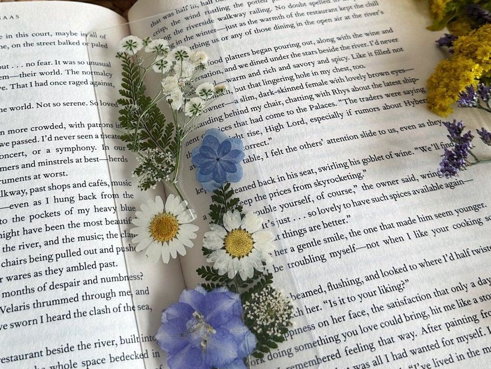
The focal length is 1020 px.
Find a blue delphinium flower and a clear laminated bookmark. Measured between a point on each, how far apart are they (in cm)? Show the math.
Blue delphinium flower: pixel (205, 334), depth ≈ 38.3 cm
Clear laminated bookmark: pixel (205, 228), depth ≈ 41.2 cm
Gap in the image plane ≈ 3.6 cm
Depth gap = 41.2 − 38.3 = 2.9 cm
Distance = √(gap in the image plane² + depth gap²) = √(3.6² + 2.9²) = 4.6 cm
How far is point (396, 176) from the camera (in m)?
0.425
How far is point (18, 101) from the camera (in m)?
0.438
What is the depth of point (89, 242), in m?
0.403
